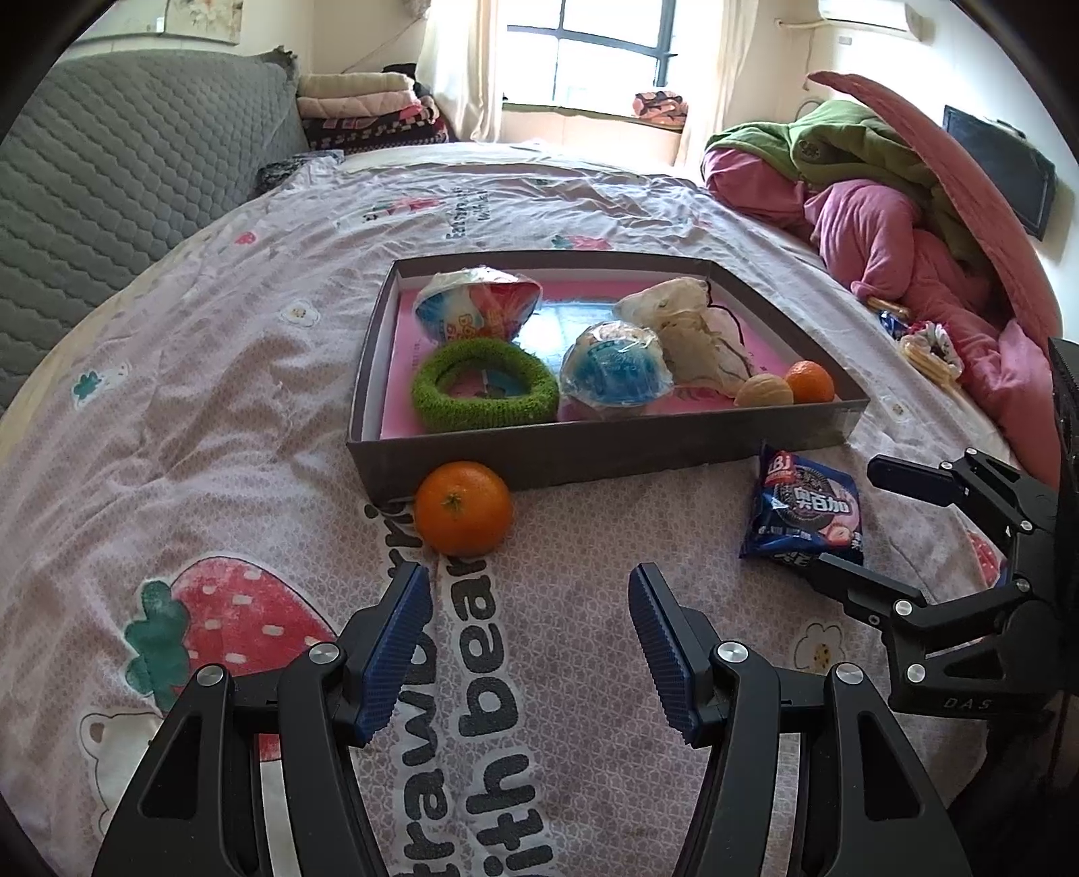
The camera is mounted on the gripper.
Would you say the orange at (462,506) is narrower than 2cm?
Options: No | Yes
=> No
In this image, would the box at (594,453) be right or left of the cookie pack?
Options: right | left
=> left
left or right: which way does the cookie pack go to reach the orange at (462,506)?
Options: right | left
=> left
